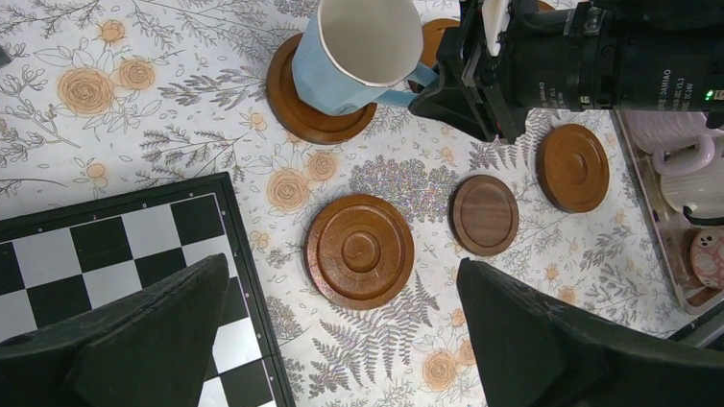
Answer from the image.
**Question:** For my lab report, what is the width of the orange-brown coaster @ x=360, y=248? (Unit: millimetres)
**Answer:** The estimated width of the orange-brown coaster @ x=360, y=248 is 109 mm.

